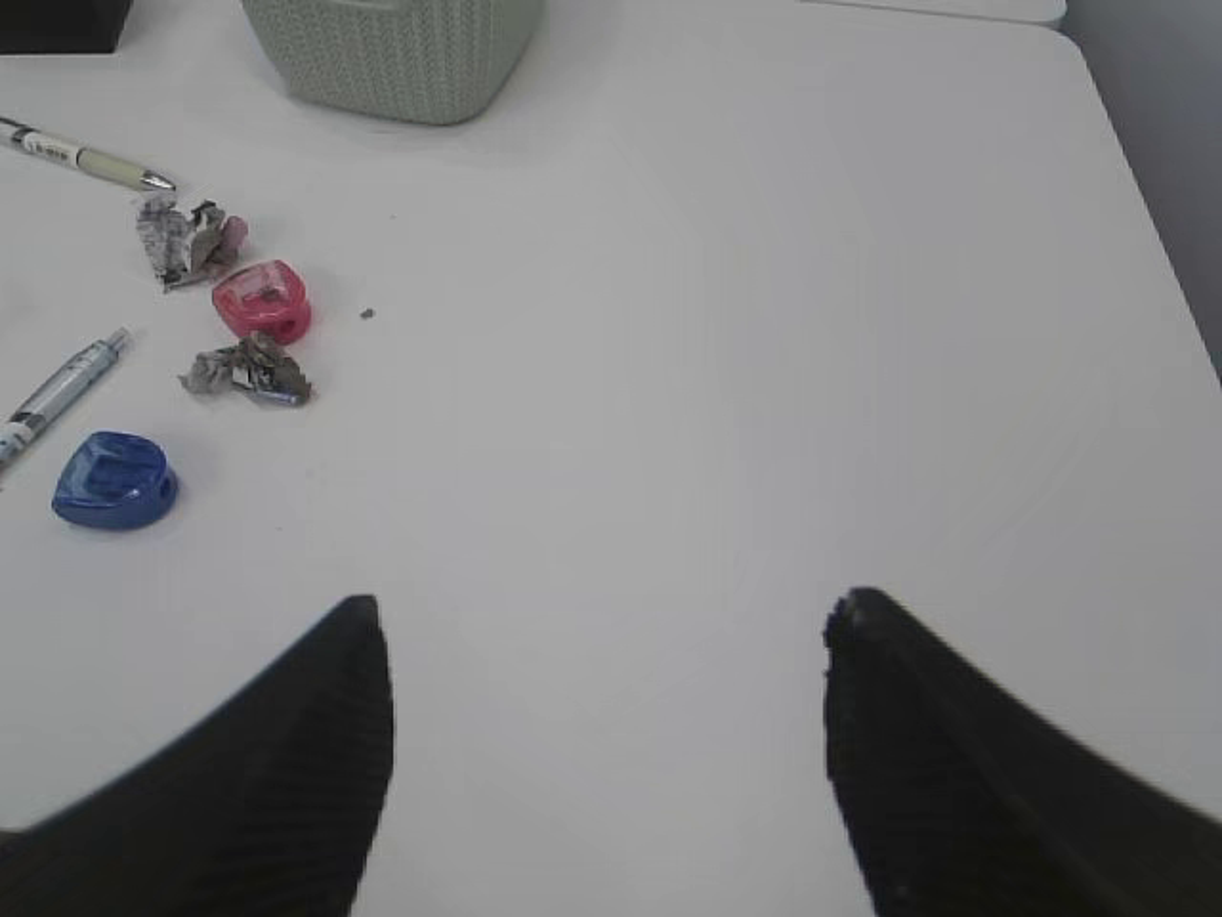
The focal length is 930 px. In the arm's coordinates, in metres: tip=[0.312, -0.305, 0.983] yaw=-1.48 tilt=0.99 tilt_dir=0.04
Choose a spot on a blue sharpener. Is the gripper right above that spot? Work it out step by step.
Blue sharpener: at (115, 478)
Spot straight below the gripper: (542, 859)
Gap right in the image ≈ -0.167 m
Gap up in the image ≈ 0.136 m
Image right, in the arm's axes = (cos(yaw), sin(yaw)) = (cos(-1.48), sin(-1.48)) = (0.091, -0.996)
Image up, in the arm's axes = (-sin(yaw), cos(yaw)) = (0.996, 0.091)
Move = gap right * image right + gap up * image up = -0.167 * (0.091, -0.996) + 0.136 * (0.996, 0.091) = (0.120, 0.179) m
Goal = tip + move = (0.312, -0.305) + (0.120, 0.179) = (0.432, -0.126) m
Length of the move = sqrt(0.120^2 + 0.179^2) = 0.216 m
Lined up (within 0.02 m)? 0.216 >= 0.02, so no
